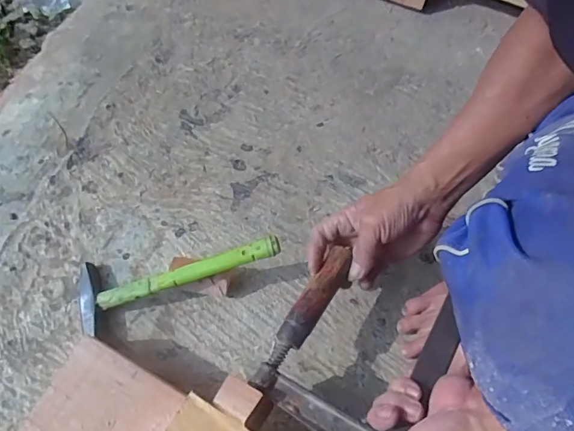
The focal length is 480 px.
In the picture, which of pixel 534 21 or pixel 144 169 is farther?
pixel 144 169

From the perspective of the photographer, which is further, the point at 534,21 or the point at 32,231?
the point at 32,231

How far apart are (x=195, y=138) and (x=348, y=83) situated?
23.8cm

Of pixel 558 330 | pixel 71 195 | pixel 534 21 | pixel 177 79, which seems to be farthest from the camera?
pixel 177 79

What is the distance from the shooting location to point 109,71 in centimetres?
70.2

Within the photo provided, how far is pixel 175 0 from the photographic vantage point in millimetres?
772

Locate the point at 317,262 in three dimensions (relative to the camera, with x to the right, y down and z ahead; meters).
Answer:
(0.031, 0.049, 0.499)

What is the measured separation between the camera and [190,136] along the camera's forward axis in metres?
0.67

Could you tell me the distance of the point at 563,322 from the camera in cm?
18.7

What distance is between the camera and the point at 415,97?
708 mm

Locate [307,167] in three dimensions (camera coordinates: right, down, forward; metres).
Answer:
(0.027, -0.065, 0.655)

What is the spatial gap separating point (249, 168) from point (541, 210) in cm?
45.7

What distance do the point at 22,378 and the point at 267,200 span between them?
0.35 meters

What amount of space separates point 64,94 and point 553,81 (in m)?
0.62

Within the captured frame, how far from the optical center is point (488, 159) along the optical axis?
0.48 metres

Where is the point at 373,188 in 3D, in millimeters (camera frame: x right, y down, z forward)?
(115, -36, 643)

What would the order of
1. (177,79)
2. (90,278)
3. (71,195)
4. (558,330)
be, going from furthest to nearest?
(177,79) > (71,195) > (90,278) > (558,330)

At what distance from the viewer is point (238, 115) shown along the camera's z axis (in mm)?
691

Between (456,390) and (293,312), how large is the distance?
0.16 m

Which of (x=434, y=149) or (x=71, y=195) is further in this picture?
(x=71, y=195)

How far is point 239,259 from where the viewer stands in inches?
20.80

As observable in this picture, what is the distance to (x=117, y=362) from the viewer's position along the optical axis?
48.4 centimetres
